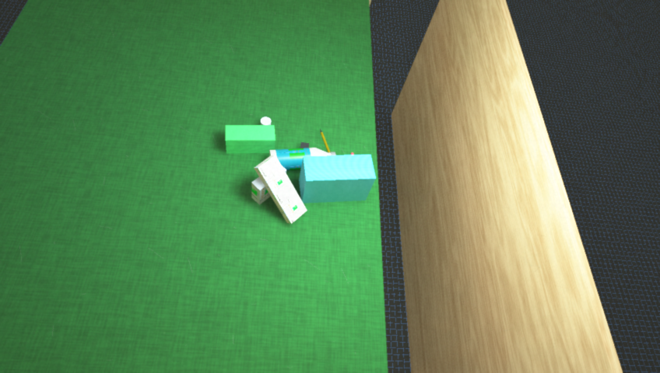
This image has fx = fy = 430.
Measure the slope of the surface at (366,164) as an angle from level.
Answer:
0°
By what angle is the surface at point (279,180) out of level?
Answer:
41°
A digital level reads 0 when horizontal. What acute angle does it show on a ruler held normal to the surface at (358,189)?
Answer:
0°
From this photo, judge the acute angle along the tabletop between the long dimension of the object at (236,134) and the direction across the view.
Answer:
7°
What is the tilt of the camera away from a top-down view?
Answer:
32°
